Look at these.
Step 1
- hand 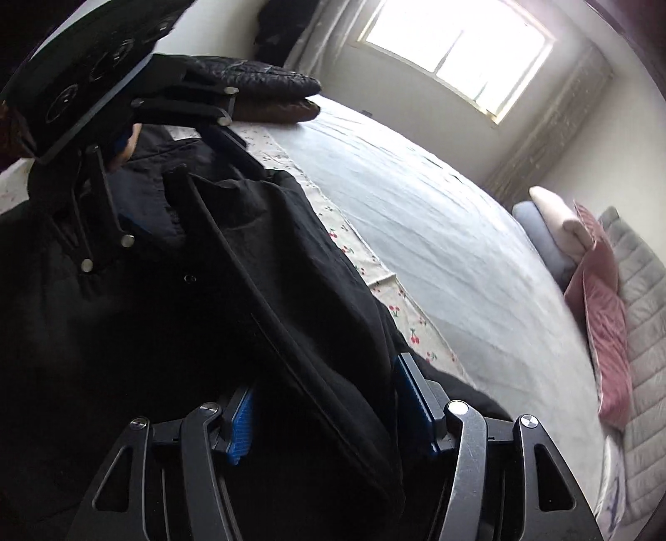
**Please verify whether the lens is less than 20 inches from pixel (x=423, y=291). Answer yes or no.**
Yes

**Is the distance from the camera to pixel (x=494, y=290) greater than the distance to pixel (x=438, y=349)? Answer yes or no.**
Yes

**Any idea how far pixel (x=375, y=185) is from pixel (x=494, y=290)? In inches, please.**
12.7

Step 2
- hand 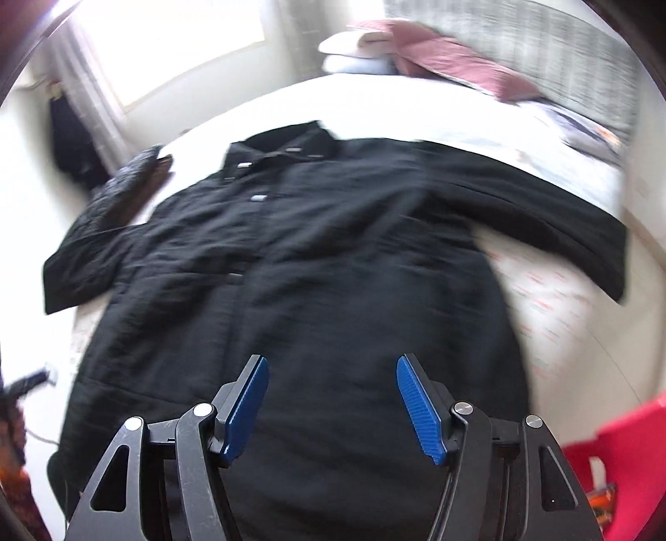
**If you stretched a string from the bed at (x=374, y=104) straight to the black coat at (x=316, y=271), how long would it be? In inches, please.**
31.8

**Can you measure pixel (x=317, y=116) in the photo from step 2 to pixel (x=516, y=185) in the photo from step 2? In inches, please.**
27.4

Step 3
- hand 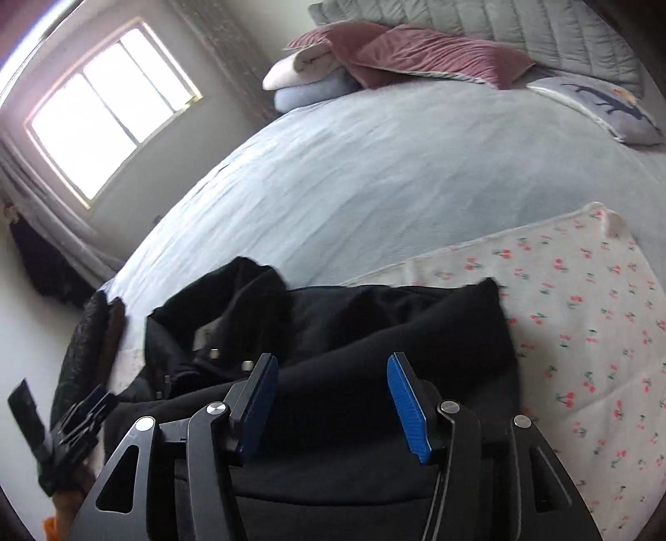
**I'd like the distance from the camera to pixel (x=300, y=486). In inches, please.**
5.4

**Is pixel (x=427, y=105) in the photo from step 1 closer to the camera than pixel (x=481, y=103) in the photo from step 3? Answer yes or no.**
No

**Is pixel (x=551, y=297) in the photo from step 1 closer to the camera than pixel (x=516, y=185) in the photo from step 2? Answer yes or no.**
No

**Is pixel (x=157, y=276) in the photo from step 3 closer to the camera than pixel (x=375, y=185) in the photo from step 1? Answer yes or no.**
No

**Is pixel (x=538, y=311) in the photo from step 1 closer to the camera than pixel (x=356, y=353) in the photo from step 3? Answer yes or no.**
No

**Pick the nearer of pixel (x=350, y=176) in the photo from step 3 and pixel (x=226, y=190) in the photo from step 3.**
pixel (x=350, y=176) in the photo from step 3

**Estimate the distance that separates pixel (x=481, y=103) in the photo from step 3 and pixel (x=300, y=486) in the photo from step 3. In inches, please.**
27.2

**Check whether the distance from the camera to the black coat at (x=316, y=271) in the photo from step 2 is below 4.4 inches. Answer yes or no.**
No

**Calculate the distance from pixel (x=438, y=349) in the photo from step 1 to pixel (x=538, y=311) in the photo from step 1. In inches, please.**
19.5

